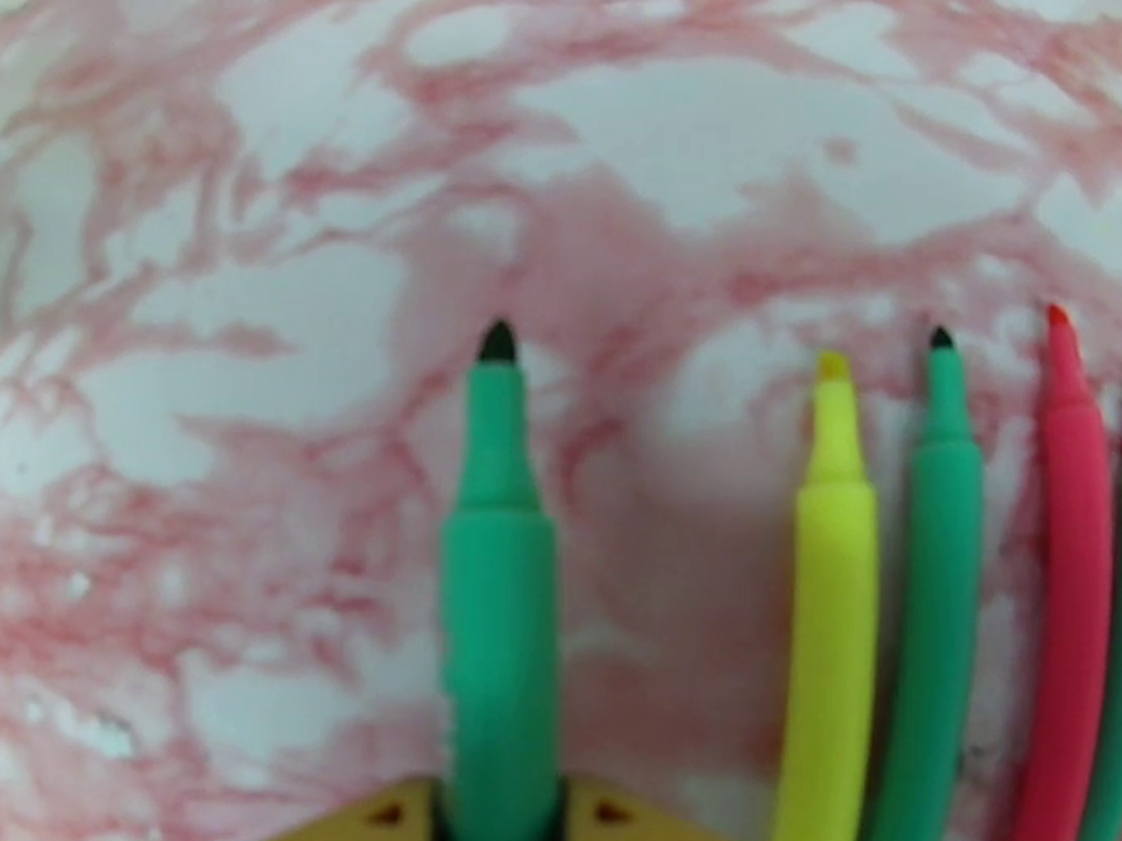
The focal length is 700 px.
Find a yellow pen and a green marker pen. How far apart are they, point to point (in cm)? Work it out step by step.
Yellow pen: pixel (831, 663), depth: about 10.1 cm
Green marker pen: pixel (501, 562), depth: about 7.9 cm
Gap across the image: about 5.8 cm
Depth gap = 10.1 - 7.9 = 2.2 cm
Straight-line distance = sqrt(gap across the image^2 + depth gap^2) = sqrt(5.8^2 + 2.2^2) = 6.2 cm
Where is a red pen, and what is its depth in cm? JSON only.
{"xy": [1069, 597], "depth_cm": 9.6}
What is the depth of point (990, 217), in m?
0.124
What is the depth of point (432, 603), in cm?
12.4
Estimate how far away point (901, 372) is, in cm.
12.0
